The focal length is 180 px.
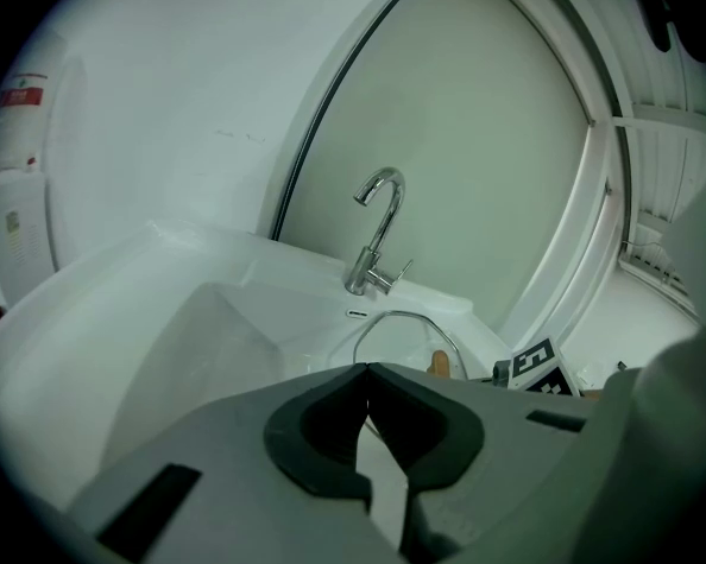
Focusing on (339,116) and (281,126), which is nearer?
(281,126)

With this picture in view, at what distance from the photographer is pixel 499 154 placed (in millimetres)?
524

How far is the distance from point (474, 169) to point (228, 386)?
952mm

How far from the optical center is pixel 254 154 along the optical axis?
294 mm

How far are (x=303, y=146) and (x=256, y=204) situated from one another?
240 millimetres

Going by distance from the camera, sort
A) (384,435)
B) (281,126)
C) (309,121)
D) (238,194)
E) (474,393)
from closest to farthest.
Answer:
1. (474,393)
2. (384,435)
3. (281,126)
4. (238,194)
5. (309,121)

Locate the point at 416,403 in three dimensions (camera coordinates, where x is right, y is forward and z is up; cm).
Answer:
(2.6, 6.6, -5.2)

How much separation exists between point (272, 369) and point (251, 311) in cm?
11.8

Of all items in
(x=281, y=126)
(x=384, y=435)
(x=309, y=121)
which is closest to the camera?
(x=384, y=435)

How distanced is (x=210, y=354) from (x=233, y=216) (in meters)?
0.280

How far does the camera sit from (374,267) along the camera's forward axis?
0.391 metres

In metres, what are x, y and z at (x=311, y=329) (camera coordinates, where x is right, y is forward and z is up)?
(-0.086, 0.365, -0.099)

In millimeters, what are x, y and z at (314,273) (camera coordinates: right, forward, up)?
(-89, 409, 19)

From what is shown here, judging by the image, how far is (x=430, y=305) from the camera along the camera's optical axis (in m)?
0.552

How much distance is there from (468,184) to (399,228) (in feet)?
1.135

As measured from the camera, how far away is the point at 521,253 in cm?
81.5

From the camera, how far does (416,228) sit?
0.610 metres

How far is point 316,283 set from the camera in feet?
1.266

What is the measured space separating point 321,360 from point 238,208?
377 mm

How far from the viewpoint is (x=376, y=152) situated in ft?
1.531

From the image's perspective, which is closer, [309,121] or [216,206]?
[216,206]

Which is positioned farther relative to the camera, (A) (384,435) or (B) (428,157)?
(B) (428,157)

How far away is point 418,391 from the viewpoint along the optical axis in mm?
71
